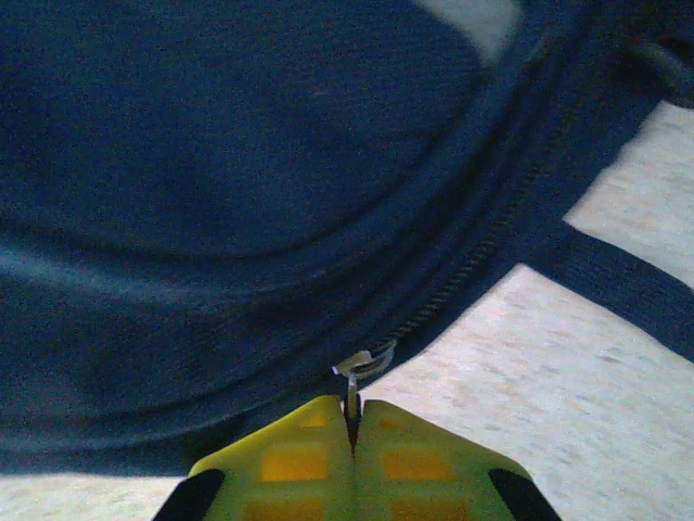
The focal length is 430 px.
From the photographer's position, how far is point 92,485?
7.73 inches

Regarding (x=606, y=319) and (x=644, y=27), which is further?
(x=606, y=319)

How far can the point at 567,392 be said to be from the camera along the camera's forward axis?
18.3cm

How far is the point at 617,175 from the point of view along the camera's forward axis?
16.8 centimetres

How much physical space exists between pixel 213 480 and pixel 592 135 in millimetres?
165

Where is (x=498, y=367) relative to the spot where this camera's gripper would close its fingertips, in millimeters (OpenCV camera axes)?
(63, 9, 89)

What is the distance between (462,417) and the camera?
18.6cm

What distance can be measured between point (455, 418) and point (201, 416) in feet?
0.351

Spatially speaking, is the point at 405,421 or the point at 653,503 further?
the point at 653,503

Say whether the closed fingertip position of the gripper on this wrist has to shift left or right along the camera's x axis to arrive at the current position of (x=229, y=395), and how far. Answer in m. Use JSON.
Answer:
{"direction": "left", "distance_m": 0.045}

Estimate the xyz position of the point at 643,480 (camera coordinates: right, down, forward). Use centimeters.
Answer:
(13.3, 9.7, 18.9)

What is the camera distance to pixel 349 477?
61mm

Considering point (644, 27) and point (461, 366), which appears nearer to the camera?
point (644, 27)

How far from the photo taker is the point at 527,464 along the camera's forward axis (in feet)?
0.621

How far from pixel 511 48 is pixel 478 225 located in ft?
0.194

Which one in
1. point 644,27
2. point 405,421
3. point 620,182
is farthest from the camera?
point 620,182

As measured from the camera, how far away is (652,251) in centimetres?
17.2

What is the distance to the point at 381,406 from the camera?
86 millimetres

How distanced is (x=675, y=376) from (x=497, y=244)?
0.338 ft

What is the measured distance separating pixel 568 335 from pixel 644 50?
0.360 ft

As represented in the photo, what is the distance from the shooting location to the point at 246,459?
66mm

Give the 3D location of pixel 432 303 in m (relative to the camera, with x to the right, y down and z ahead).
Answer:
(0.032, 0.015, 0.161)

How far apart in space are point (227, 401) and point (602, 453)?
16.5cm

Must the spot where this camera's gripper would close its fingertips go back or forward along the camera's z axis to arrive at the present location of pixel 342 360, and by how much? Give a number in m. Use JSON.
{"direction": "forward", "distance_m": 0.065}

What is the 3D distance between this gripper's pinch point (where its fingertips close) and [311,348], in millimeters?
62

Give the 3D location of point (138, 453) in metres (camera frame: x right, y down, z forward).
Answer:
(-0.087, 0.077, 0.173)

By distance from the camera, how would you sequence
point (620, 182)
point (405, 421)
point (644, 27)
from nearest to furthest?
point (405, 421) < point (644, 27) < point (620, 182)
